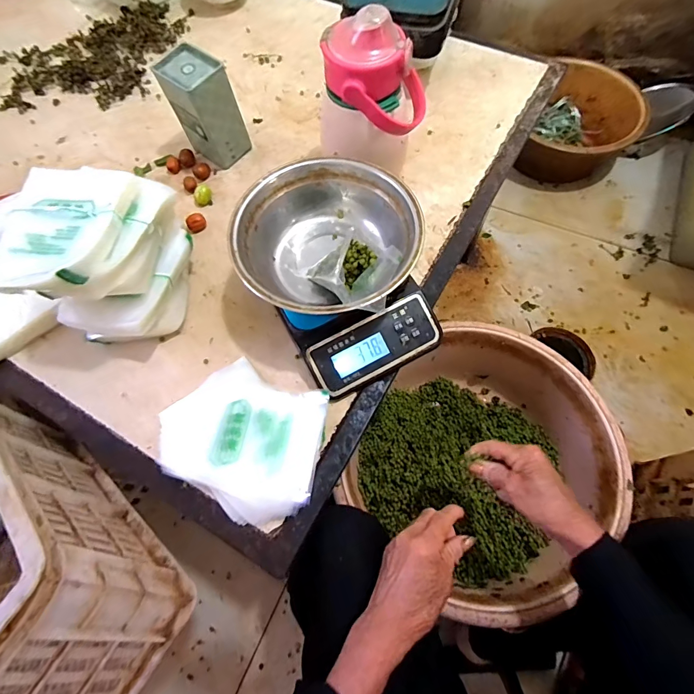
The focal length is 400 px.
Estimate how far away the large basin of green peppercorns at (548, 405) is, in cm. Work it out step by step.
Opposite edges: (599, 393), (444, 615)
Physical size: about 39.9 cm
Apparent size = sqrt((599 - 444)^2 + (615 - 393)^2) = 271 px
Depth = focal length * physical size / apparent size = 400 * 39.9 / 271 = 58.9 cm
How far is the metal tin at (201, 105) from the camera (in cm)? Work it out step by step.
Opposite edges: (176, 46), (237, 161)
Physical size: about 17.7 cm
Apparent size = sqrt((237 - 176)^2 + (161 - 46)^2) = 130 px
Depth = focal length * physical size / apparent size = 400 * 17.7 / 130 = 54.5 cm
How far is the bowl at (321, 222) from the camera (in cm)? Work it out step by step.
Opposite edges: (228, 235), (424, 235)
Physical size: about 20.8 cm
Apparent size = 424 - 228 = 196 px
Depth = focal length * physical size / apparent size = 400 * 20.8 / 196 = 42.4 cm
